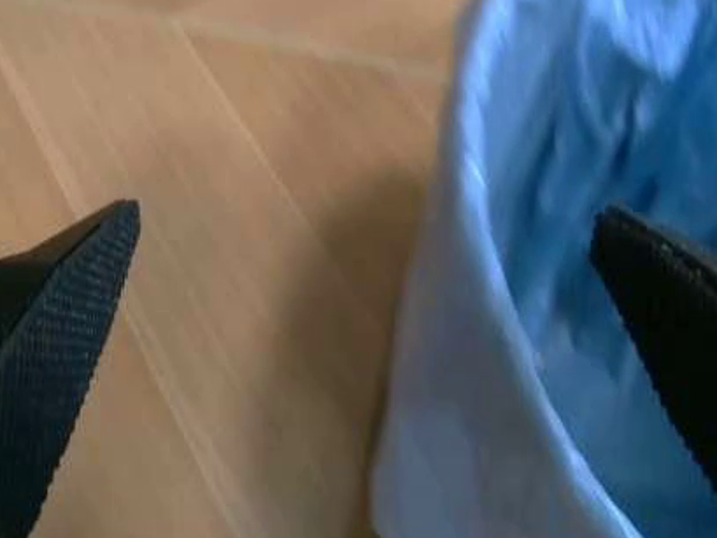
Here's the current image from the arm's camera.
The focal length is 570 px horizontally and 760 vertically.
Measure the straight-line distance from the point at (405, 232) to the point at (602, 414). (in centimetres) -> Looks like 16.1 cm.
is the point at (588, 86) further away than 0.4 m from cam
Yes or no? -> No
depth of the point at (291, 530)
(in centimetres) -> It's roughly 34.8 cm from the lens.
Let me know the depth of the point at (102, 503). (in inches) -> Maybe 13.2 in.
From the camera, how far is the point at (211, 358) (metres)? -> Estimated at 0.376 m.
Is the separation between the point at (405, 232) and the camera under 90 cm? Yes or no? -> Yes
